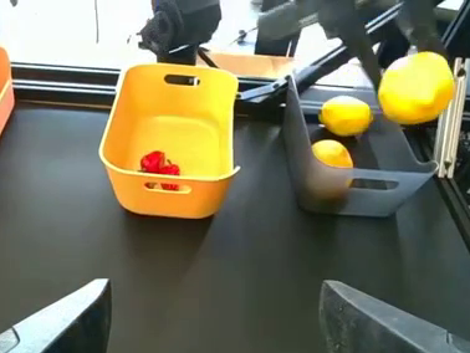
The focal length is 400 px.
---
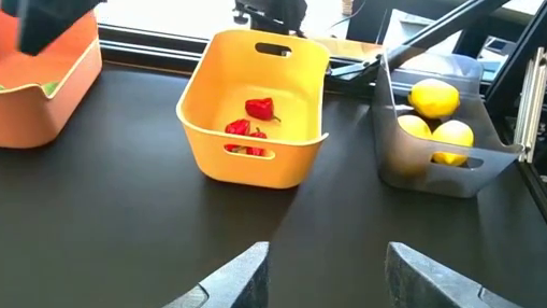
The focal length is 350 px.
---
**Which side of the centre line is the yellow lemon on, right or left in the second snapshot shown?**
right

